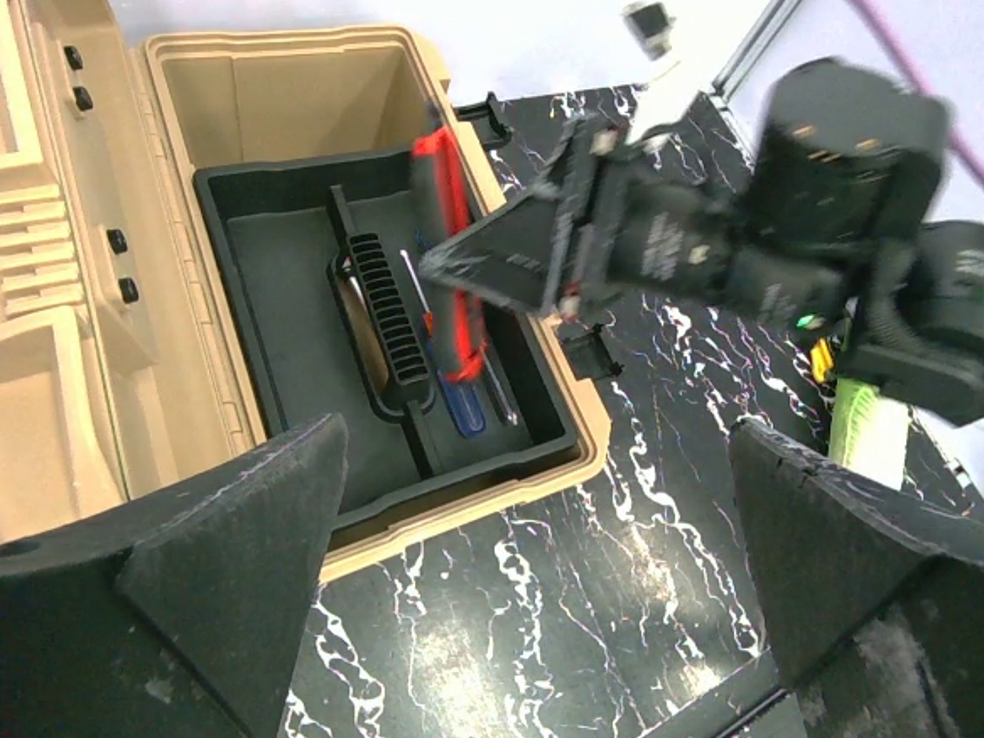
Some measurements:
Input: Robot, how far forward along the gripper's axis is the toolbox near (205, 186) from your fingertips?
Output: The approach depth from the fingertips to the toolbox near (205, 186) is about 12.1 in.
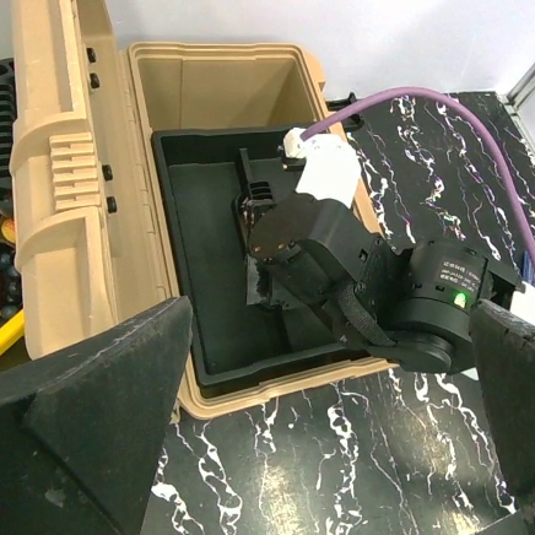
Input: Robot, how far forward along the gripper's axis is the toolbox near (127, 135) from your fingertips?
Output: The approach depth from the fingertips to the toolbox near (127, 135) is about 12.6 in.
